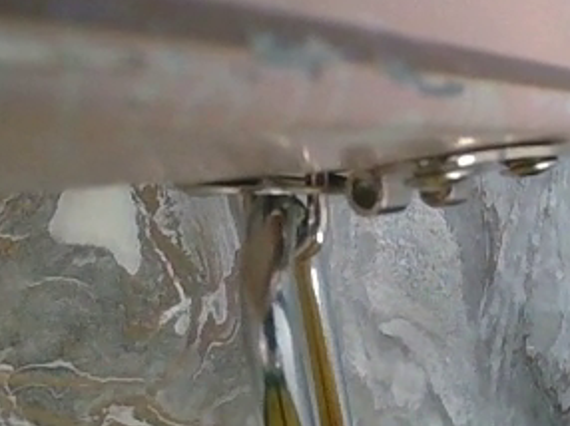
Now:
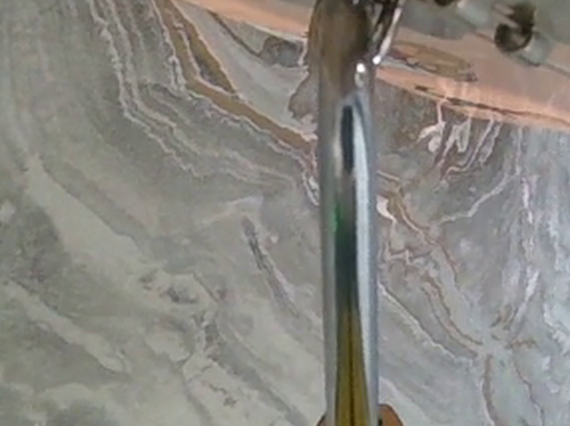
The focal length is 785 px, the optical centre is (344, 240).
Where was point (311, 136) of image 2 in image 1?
[1, 365]
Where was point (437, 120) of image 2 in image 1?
[179, 298]
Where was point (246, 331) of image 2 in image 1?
out of view
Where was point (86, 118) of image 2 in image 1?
out of view
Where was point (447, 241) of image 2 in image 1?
out of view
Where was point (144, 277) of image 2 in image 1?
out of view
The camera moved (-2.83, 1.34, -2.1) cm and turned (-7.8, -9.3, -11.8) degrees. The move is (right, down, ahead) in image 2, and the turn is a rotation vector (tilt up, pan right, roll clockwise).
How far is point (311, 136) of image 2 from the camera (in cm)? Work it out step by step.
Match in image 1: (1, 365)
Lens distortion: small
Without the rotation = (1, 365) rotated by (7.8, 9.3, 11.8) degrees = (139, 198)
Disparity in x = 139 - 311 = -172 px
Pixels from centre = 139 - 344 = -205 px
Depth = (focal length · move right - pixels from centre · move ahead) / disparity = (785 · (-2.83) - (-205) · (-2.1)) / (-172) = (-2221.55 - 430.5) / (-172) = -2652.05 / (-172) = 15.4 cm
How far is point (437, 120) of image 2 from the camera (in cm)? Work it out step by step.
Match in image 1: (179, 298)
Lens distortion: small
Without the rotation = (179, 298) rotated by (7.8, 9.3, 11.8) degrees = (311, 170)
Disparity in x = 311 - 437 = -126 px
Pixels from centre = 311 - 344 = -33 px
Depth = (focal length · move right - pixels from centre · move ahead) / disparity = (785 · (-2.83) - (-33) · (-2.1)) / (-126) = (-2221.55 - 69.3) / (-126) = -2290.85 / (-126) = 18.2 cm
